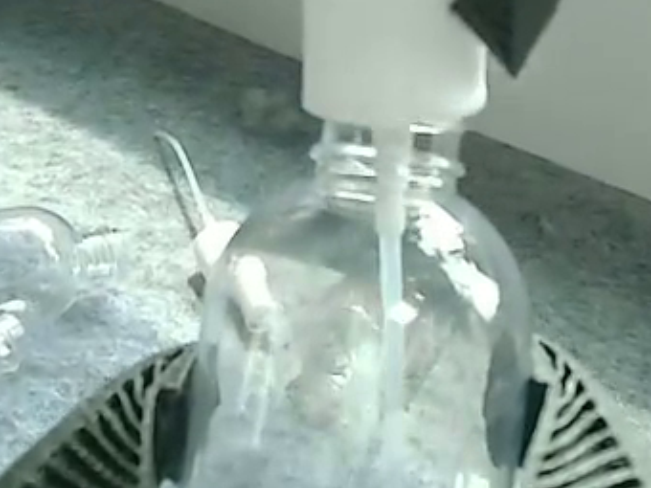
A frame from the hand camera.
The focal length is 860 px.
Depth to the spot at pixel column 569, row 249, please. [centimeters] 41.5 centimeters.
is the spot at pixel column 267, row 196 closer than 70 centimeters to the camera Yep.
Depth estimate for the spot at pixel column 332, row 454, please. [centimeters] 10.2 centimeters.
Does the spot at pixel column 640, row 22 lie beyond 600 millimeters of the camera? Nope.
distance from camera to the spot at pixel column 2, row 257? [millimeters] 284 millimeters.
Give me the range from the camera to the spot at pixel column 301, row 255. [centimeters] 10.4 centimeters.
